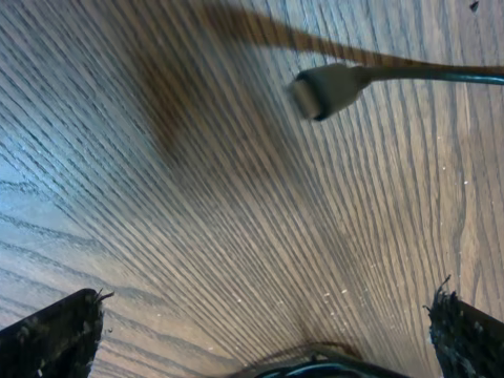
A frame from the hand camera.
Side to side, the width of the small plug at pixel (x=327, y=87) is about 1.7cm.
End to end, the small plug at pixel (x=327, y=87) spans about 2.8cm.
